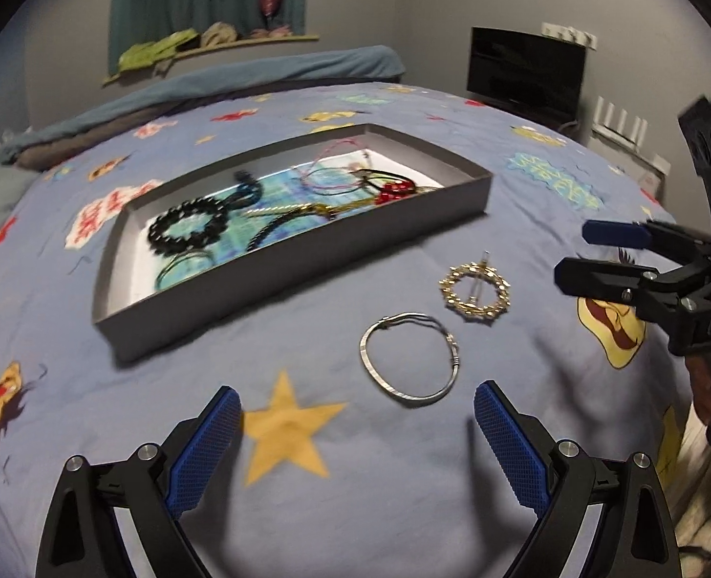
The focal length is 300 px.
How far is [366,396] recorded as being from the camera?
12.8 centimetres

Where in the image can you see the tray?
(279,270)

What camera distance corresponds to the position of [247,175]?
28.7cm

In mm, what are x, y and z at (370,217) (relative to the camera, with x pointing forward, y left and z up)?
(172, -8, 41)

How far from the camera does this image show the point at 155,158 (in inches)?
16.87

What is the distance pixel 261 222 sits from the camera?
0.765 ft

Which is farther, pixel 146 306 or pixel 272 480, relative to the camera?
pixel 146 306

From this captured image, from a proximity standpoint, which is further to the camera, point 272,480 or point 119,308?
point 119,308

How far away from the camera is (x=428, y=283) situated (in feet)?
0.563

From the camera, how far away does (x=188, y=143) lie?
1.553ft

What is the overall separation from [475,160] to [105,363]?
0.425 m

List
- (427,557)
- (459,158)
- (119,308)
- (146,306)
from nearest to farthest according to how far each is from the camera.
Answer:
(427,557) → (146,306) → (119,308) → (459,158)

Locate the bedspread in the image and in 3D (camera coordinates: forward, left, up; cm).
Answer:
[406, 494], at (10.1, -2.1, -8.4)

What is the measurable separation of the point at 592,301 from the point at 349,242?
0.174m

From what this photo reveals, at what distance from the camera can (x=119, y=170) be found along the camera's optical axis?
16.10 inches

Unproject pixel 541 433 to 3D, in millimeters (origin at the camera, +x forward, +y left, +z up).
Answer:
(71, -56, -43)

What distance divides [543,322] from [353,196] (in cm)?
18.3

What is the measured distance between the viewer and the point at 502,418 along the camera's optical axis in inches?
3.32

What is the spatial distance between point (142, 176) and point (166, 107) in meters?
0.725
